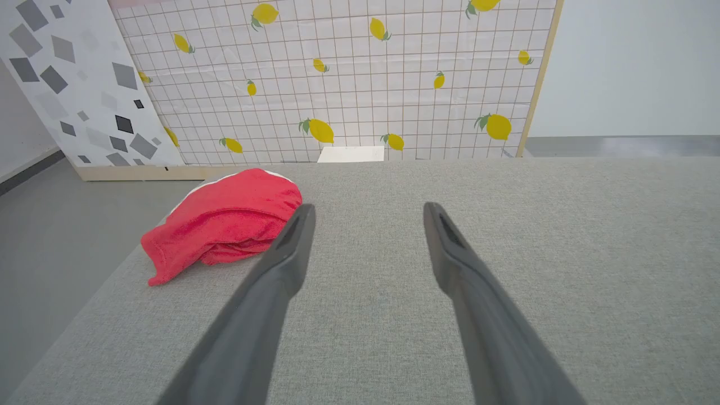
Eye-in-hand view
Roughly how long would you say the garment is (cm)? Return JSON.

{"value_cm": 17.6}

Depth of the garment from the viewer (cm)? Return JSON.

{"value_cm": 27.0}

